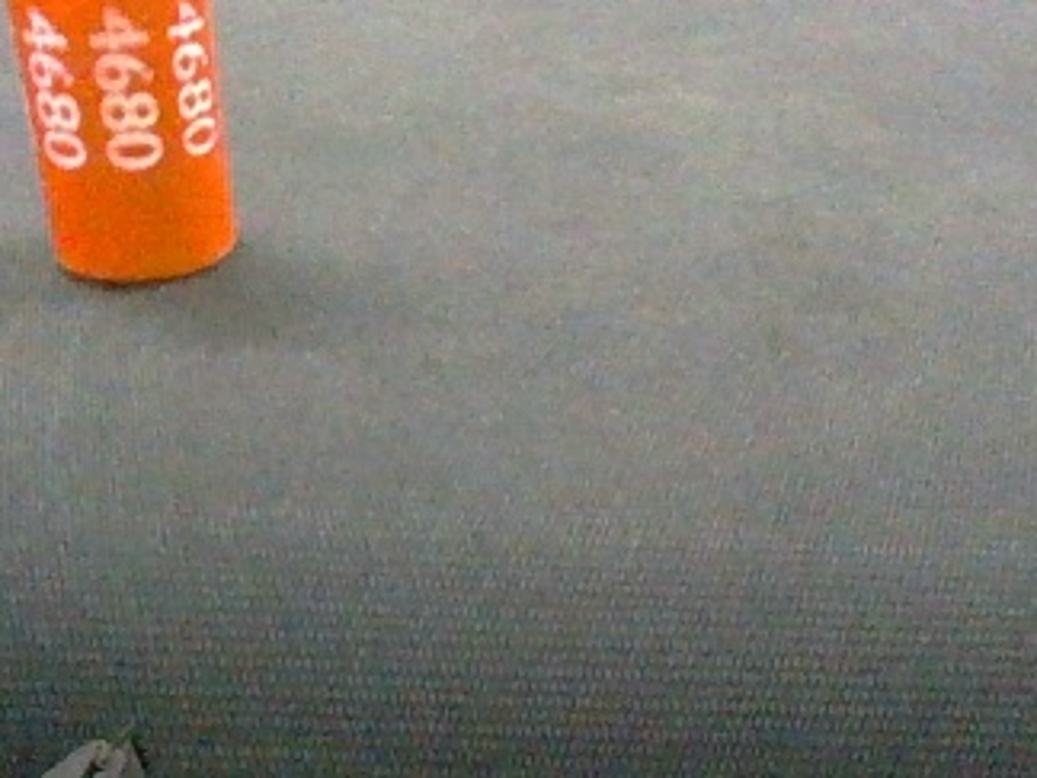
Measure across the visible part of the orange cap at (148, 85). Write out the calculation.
True span ≈ 4.5 cm
Edges: (25, 107), (217, 73)
Apparent span = sqrt((217 - 25)^2 + (107 - 73)^2) = 195 px
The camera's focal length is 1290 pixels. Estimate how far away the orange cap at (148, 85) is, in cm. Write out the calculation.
Depth = focal length * true span / apparent span = 1290 * 4.5 / 195 = 29.8 cm
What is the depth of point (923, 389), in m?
0.281
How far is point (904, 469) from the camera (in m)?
0.254
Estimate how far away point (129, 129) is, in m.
0.298
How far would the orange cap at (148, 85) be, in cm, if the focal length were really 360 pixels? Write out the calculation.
Depth = focal length * true span / apparent span = 360 * 4.5 / 195 = 8.3 cm
